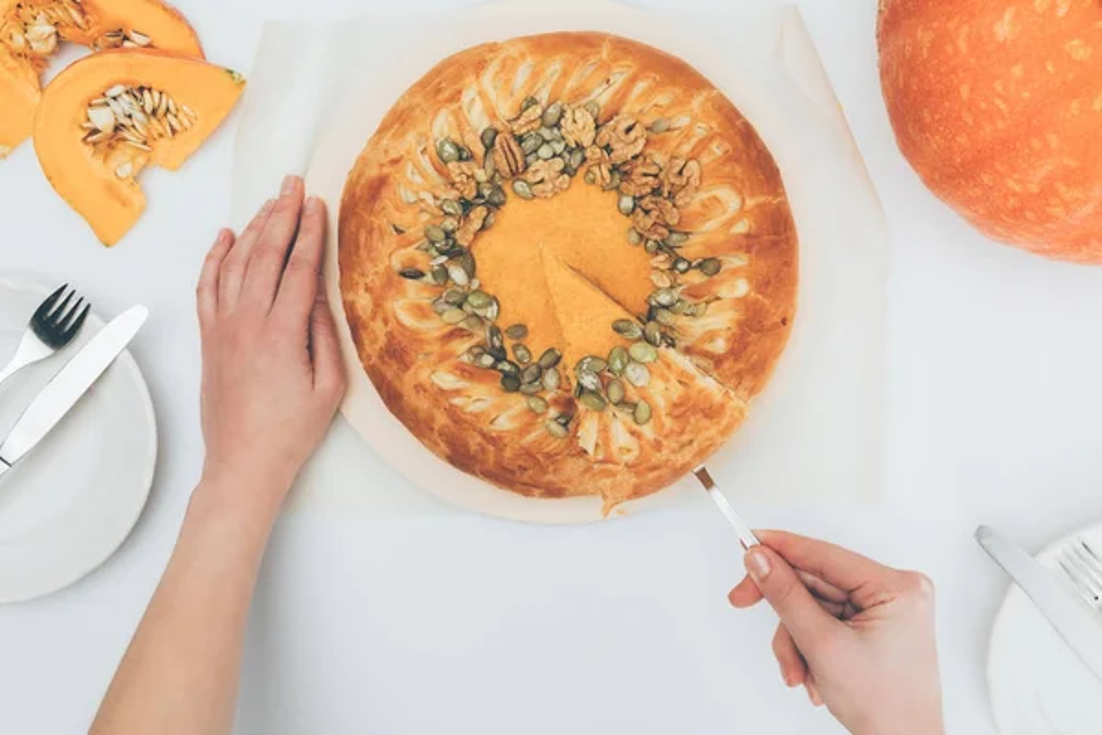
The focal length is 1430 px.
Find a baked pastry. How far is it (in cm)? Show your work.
Location: (566, 265)
Edges: (467, 52), (669, 482)
Span in the image = sqrt((669 - 467)**2 + (482 - 52)**2) = 475 px
Real span ~ 25.4 cm
Depth = focal length * real span / span in the image = 1430 * 25.4 / 475 = 76.5 cm
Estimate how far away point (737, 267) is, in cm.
76.6
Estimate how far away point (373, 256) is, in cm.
77.6
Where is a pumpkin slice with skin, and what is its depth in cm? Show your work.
Location: (125, 127)
Edges: (52, 184), (213, 65)
Span in the image = sqrt((213 - 52)**2 + (184 - 65)**2) = 200 px
Real span ~ 11.5 cm
Depth = focal length * real span / span in the image = 1430 * 11.5 / 200 = 82.2 cm
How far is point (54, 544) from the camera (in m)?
0.828
